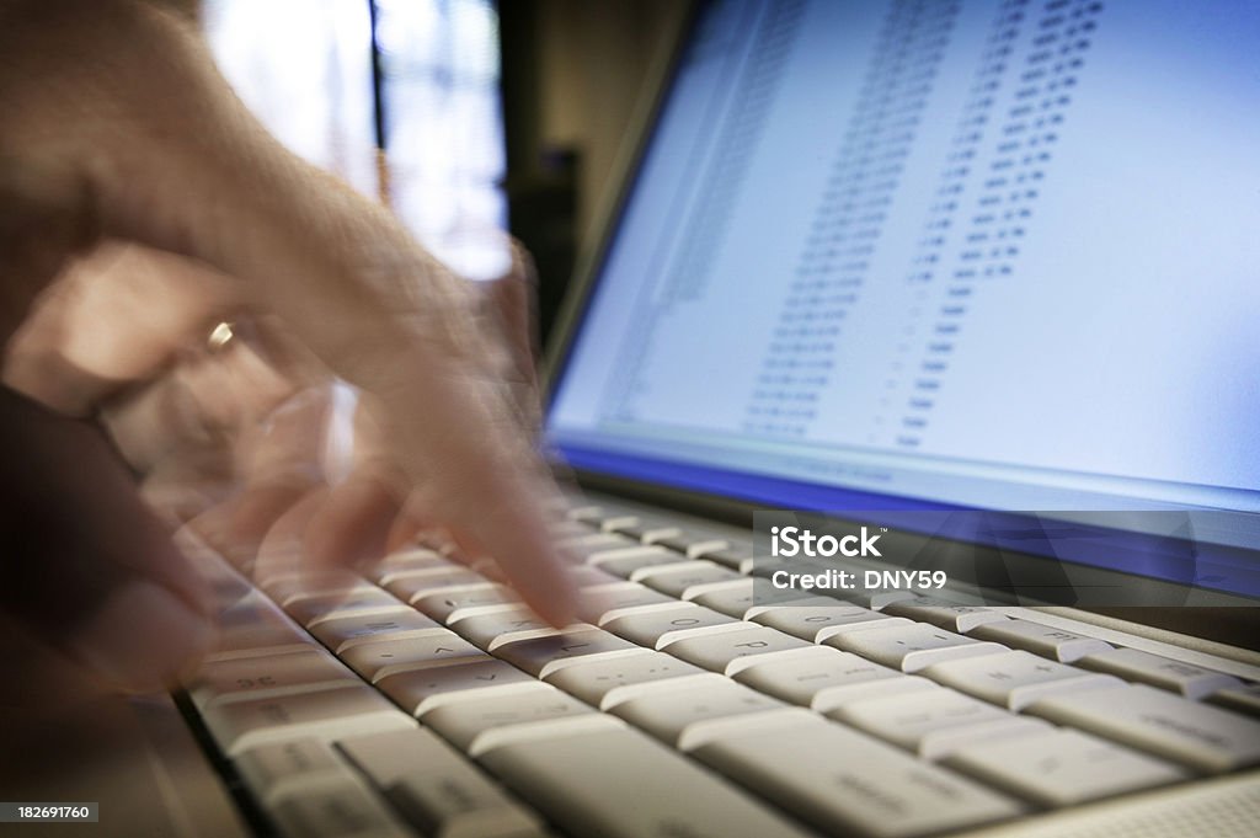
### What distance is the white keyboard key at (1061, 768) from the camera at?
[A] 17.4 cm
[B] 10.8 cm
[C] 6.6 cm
B

